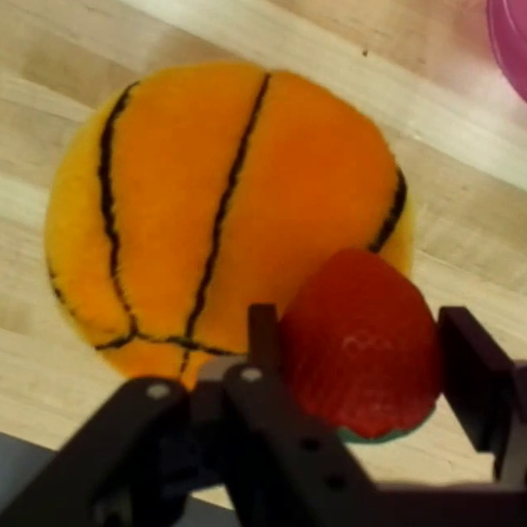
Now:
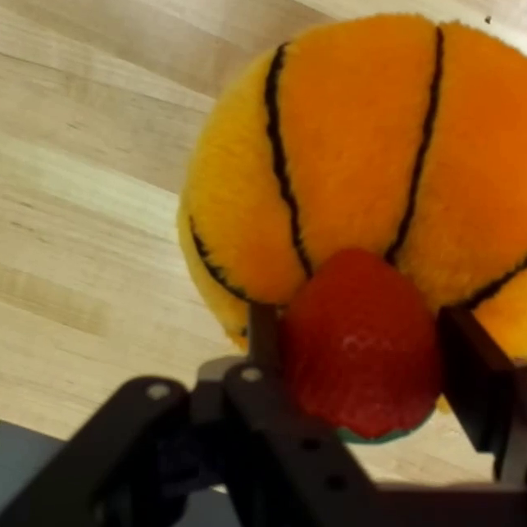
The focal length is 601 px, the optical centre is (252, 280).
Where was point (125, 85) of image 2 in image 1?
[31, 104]
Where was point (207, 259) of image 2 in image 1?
[53, 281]
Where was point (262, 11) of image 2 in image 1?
[154, 38]
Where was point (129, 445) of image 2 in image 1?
on the gripper
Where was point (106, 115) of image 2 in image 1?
[16, 131]
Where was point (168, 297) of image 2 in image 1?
hidden
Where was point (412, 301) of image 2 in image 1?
moved
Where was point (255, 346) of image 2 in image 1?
on the gripper
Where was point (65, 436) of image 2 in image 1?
out of view
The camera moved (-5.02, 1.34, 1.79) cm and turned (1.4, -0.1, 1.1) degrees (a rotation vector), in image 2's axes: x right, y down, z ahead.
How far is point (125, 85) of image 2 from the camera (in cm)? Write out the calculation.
In image 1: (31, 104)
Lens distortion: small
Without the rotation = (31, 104) rotated by (-1.4, 0.1, -1.1) degrees = (30, 124)
Disparity in x = 30 - 125 = -95 px
Pixels from centre = 30 - 252 = -222 px
Depth = (focal length · move right - pixels from centre · move ahead) / disparity = (601 · (-5.02) - (-222) · 1.79) / (-95) = (-3017.02 - (-397.38)) / (-95) = -2619.64 / (-95) = 27.6 cm
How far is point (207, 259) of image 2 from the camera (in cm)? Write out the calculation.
In image 1: (53, 281)
Lens distortion: small
Without the rotation = (53, 281) rotated by (-1.4, 0.1, -1.1) degrees = (54, 299)
Disparity in x = 54 - 207 = -153 px
Pixels from centre = 54 - 252 = -198 px
Depth = (focal length · move right - pixels from centre · move ahead) / disparity = (601 · (-5.02) - (-198) · 1.79) / (-153) = (-3017.02 - (-354.42)) / (-153) = -2662.6 / (-153) = 17.4 cm
